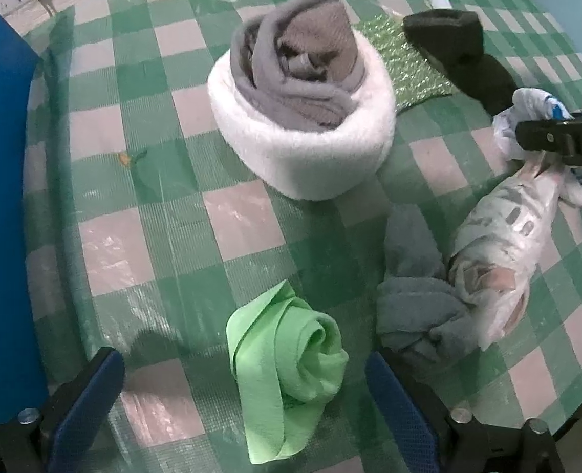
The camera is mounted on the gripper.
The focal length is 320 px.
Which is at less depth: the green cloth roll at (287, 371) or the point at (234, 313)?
green cloth roll at (287, 371)
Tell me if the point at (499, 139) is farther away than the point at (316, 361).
yes
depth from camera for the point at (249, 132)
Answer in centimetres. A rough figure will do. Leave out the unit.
11
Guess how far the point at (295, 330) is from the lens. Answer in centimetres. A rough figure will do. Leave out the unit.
10
